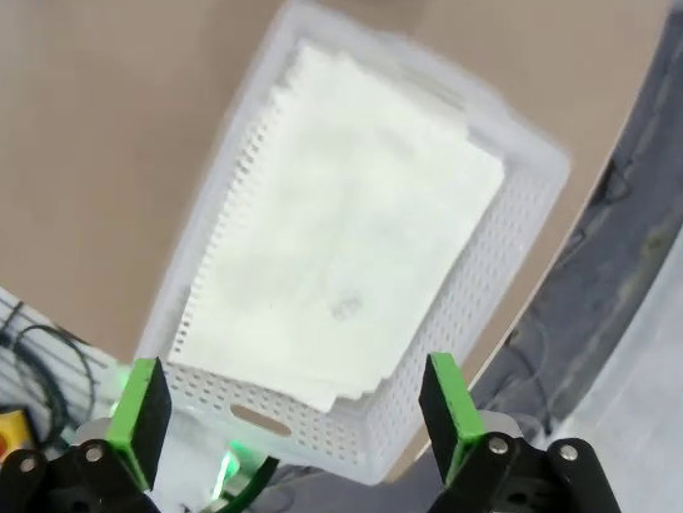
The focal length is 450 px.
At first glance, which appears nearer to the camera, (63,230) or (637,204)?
(63,230)

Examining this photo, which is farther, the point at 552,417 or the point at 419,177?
the point at 552,417

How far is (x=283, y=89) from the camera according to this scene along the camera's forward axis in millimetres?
286

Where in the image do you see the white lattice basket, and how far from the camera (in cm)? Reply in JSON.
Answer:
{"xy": [522, 237], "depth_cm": 30.1}

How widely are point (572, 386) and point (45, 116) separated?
1.668 m

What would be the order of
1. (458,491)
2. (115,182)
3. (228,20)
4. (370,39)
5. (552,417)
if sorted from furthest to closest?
(552,417) > (115,182) > (228,20) > (370,39) > (458,491)

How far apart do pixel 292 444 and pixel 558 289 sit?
1.270 meters

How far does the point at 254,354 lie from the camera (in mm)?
362

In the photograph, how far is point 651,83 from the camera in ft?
3.989

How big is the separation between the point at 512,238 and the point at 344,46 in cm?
17.7

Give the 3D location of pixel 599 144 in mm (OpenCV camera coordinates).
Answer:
(234, -101, 358)

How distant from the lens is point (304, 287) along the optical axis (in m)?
0.363

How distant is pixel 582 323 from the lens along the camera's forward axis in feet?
4.600

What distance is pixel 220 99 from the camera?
12.94 inches

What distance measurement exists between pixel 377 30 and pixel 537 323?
129.1 cm

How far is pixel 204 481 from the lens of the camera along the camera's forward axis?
501 mm

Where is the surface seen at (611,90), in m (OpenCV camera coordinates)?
(0.247, -0.151, 0.346)

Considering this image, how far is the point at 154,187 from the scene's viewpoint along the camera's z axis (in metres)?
0.342
